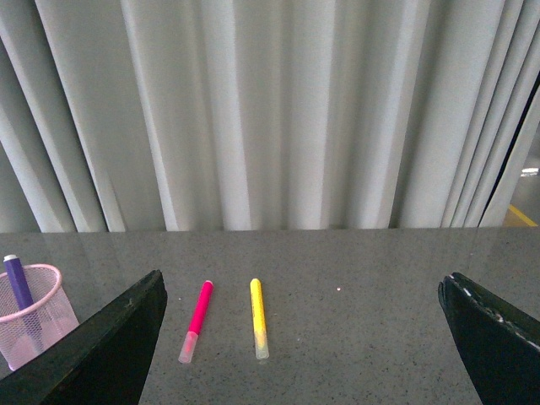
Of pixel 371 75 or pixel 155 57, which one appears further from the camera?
pixel 371 75

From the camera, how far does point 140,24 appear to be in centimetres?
46.9

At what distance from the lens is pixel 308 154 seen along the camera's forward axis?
0.601 m

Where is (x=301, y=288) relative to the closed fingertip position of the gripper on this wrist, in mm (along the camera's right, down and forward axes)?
(40, 104, 415)

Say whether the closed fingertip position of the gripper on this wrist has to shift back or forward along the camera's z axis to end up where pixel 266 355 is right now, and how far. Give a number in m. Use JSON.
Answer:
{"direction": "forward", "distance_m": 0.307}

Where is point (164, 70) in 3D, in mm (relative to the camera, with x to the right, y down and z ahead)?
(-167, -215, 526)

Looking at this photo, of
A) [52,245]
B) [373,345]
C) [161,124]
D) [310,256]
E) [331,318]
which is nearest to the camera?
[373,345]

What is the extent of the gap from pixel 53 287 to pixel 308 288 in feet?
1.100

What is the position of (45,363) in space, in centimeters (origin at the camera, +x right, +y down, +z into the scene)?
(-4.3, 3.0, 6.3)

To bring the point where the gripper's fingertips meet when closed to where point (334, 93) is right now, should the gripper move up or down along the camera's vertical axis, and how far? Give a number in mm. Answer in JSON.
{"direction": "up", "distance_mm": 199}

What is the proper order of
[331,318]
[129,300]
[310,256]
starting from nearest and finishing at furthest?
[129,300] → [331,318] → [310,256]

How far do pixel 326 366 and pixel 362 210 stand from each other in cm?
35.0

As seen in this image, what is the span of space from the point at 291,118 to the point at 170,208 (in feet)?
0.923

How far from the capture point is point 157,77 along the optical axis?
518 mm

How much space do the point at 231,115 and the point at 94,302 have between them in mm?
359

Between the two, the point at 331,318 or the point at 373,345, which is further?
the point at 331,318

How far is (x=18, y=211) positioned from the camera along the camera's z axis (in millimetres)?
680

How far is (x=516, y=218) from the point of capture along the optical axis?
2.198 ft

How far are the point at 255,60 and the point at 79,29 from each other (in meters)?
0.262

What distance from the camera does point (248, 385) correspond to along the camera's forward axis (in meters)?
0.378

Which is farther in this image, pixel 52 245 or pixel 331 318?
pixel 52 245

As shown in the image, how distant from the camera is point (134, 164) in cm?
64.4

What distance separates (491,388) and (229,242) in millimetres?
570

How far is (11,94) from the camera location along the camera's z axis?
526 mm

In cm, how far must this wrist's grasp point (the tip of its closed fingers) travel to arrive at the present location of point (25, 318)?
36.7

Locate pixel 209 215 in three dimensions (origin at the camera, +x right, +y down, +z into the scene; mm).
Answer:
(-131, 19, 723)

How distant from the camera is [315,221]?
0.672m
